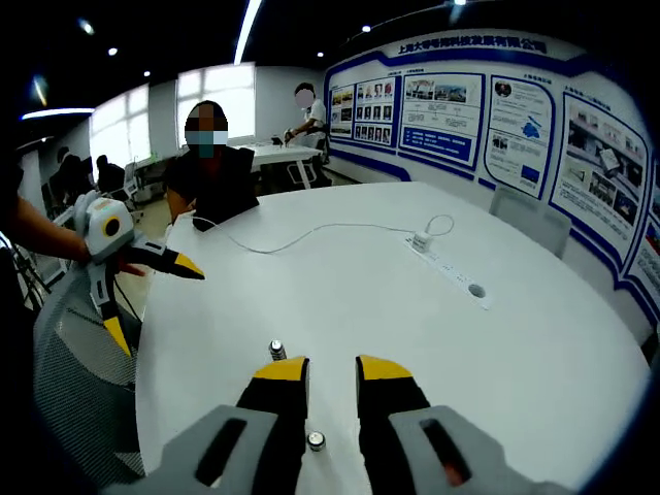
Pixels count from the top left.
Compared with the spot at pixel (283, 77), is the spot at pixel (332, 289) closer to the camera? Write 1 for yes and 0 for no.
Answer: 1
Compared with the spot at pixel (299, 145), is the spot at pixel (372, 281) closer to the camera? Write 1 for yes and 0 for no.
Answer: 1
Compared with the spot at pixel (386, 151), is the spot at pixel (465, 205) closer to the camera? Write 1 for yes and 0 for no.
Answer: 1
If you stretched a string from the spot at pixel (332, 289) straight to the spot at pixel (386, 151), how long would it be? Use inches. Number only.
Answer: 119.9
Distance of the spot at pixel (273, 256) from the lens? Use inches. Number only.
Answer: 17.0
